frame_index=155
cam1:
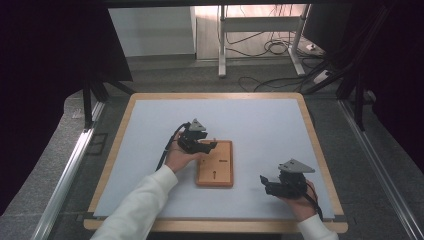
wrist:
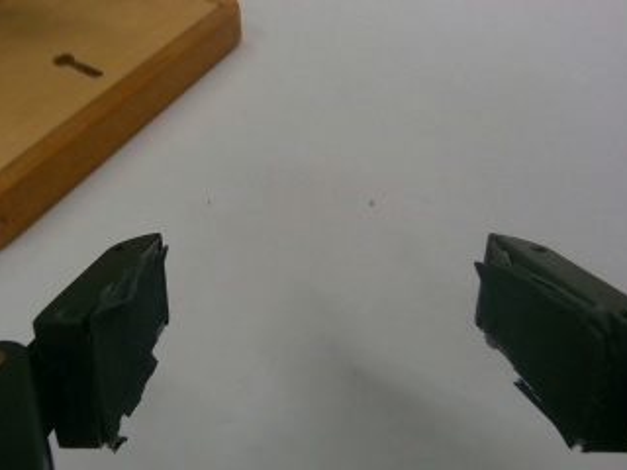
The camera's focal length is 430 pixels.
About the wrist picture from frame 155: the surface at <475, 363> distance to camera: 14.1 cm.
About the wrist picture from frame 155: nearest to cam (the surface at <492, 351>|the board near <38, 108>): The surface at <492, 351>.
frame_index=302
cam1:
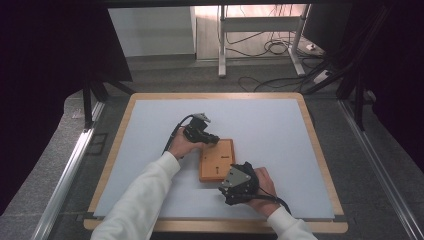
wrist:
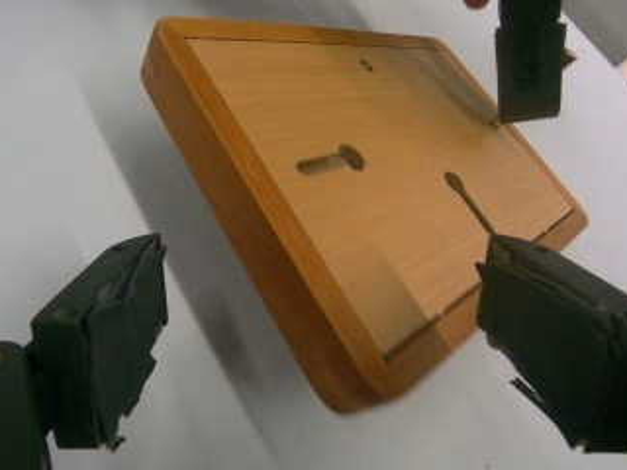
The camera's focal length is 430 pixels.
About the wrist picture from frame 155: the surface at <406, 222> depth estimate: 17.2 cm.
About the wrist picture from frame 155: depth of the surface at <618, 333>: 6.5 cm.
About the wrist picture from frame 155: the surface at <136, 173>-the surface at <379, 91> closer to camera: The surface at <136, 173>.
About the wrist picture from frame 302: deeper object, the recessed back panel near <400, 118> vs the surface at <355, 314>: The recessed back panel near <400, 118>.
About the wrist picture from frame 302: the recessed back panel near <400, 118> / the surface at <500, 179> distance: 5.2 cm.
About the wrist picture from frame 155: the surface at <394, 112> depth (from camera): 20.9 cm.
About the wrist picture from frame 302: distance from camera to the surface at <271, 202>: 10.7 cm.
